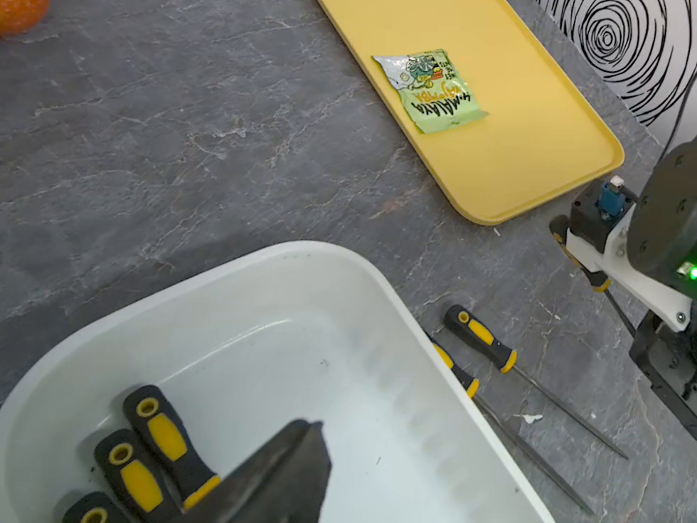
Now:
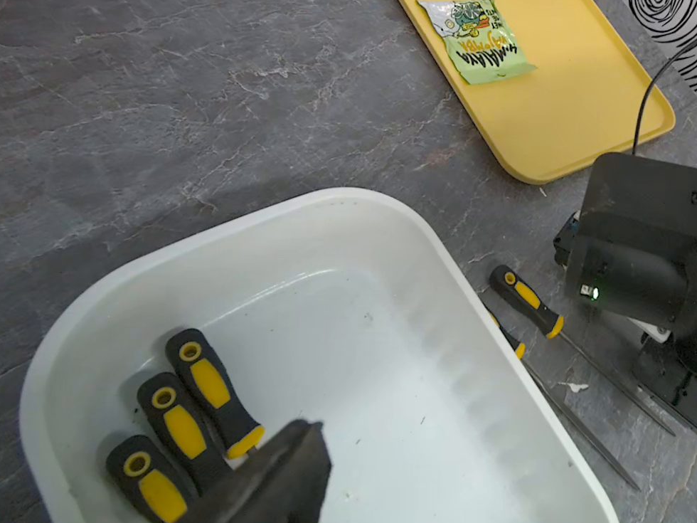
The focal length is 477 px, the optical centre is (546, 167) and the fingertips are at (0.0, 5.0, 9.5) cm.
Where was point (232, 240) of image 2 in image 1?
[189, 297]
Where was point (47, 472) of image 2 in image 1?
out of view
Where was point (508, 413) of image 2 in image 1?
[460, 448]
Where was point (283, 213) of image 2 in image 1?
[240, 268]
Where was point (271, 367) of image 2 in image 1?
[228, 418]
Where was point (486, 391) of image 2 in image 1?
[440, 427]
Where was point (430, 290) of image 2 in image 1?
[384, 334]
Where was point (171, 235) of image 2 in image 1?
[129, 295]
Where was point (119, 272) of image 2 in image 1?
[78, 335]
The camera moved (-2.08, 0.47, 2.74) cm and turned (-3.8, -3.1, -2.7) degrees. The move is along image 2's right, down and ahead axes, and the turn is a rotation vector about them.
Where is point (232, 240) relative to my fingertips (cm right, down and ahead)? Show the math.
Same point in image 1: (189, 297)
Lens distortion: small
Corrected for the turn = (189, 297) rotated by (3.8, 3.1, 2.7) degrees = (228, 244)
Shift in x = 228 - 232 = -4 px, too small to triangulate
Depth by eye ≈ 21.7 cm
Right of the camera ≈ -14.3 cm
Down from the camera ≈ 3.1 cm
From the fingertips = (right, down, depth) - fingertips = (-14.3, 3.1, 21.7) - (0.0, 5.0, 9.5) = (-14.3, -1.9, 12.2) cm
Between the fingers? no
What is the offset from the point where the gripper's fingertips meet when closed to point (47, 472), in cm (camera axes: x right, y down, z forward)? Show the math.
Same point in image 1: out of view, so can't triangulate
Depth by eye ≈ 15.1 cm
Right of the camera ≈ -15.9 cm
Down from the camera ≈ 9.0 cm
From the fingertips = (right, down, depth) - fingertips = (-15.9, 9.0, 15.1) - (0.0, 5.0, 9.5) = (-15.9, 4.0, 5.6) cm
Between the fingers? no
